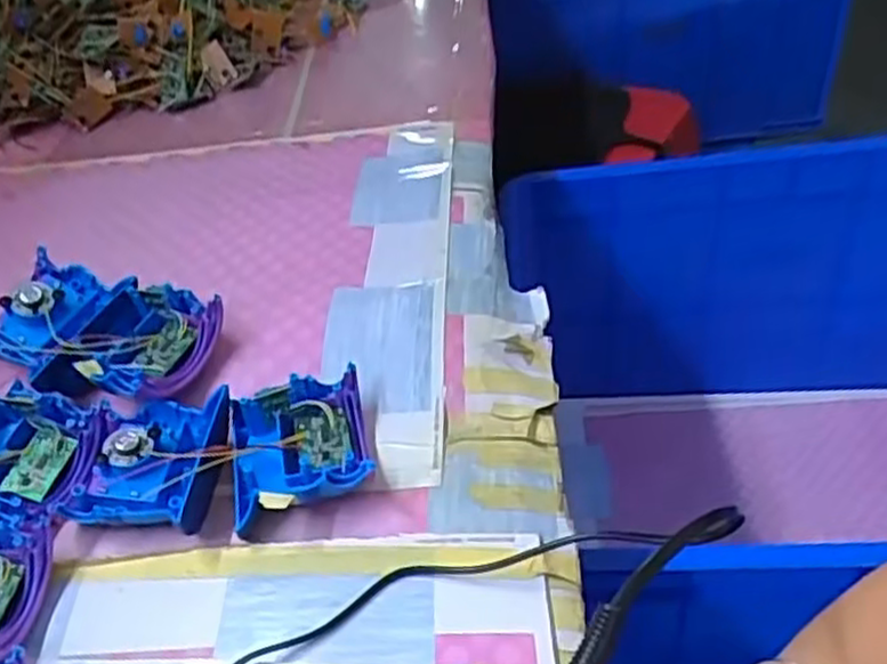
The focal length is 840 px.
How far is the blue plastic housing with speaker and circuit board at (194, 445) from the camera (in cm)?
47.1
